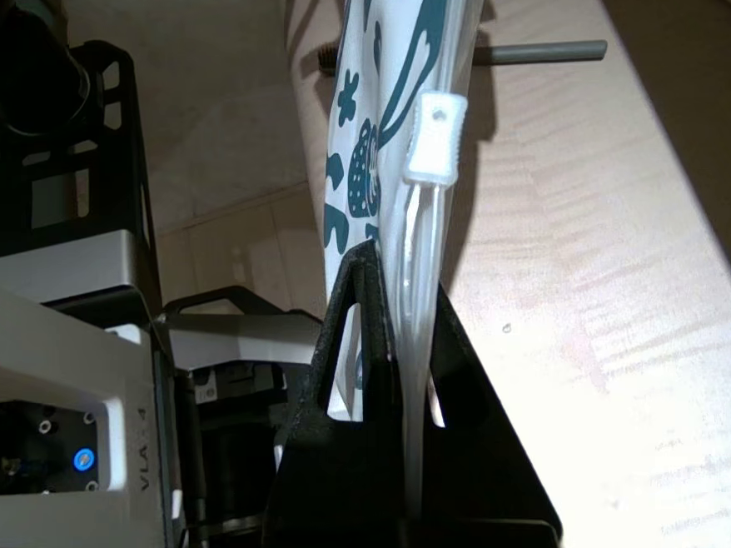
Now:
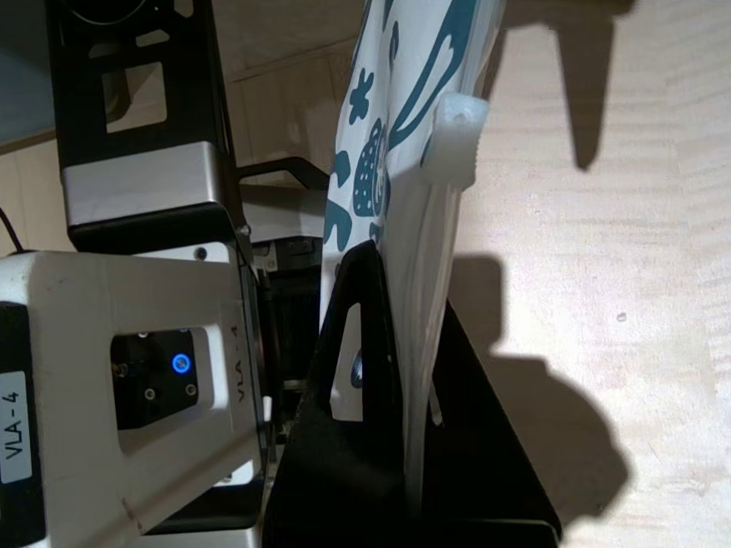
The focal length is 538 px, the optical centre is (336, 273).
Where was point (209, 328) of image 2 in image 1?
[109, 402]
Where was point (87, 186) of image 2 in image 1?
[2, 277]
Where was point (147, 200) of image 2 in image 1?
[61, 287]
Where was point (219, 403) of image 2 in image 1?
[114, 485]
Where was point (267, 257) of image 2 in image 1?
[206, 386]
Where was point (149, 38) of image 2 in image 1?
[78, 147]
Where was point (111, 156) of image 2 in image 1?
[30, 249]
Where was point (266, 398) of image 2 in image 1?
[176, 492]
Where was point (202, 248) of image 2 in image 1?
[113, 330]
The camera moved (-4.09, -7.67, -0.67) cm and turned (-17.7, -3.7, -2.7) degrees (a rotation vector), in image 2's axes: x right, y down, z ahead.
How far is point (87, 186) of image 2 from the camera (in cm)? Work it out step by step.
Same point in image 1: (2, 277)
Lens distortion: small
With the camera's turn undone = (2, 277) rotated by (17.7, 3.7, 2.7) degrees = (37, 93)
Disparity in y = 93 - 186 = -93 px
Pixels from centre = 93 - 273 = -180 px
Depth = (focal length * move down - pixels from centre * move ahead) / disparity = (538 * (-7.67) - (-180) * (-0.67)) / (-93) = (-4126.46 - 120.6) / (-93) = -4247.06 / (-93) = 45.7 cm
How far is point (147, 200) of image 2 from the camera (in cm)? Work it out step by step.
Same point in image 1: (61, 287)
Lens distortion: small
With the camera's turn undone = (61, 287) rotated by (17.7, 3.7, 2.7) degrees = (96, 106)
Disparity in y = 106 - 200 = -94 px
Pixels from centre = 106 - 273 = -167 px
Depth = (focal length * move down - pixels from centre * move ahead) / disparity = (538 * (-7.67) - (-167) * (-0.67)) / (-94) = (-4126.46 - 111.89) / (-94) = -4238.35 / (-94) = 45.1 cm
